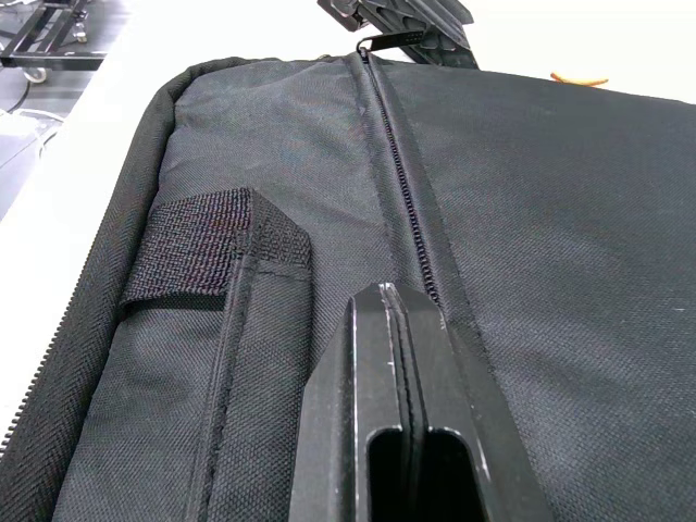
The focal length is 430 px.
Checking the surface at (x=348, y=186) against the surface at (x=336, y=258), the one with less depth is the surface at (x=336, y=258).
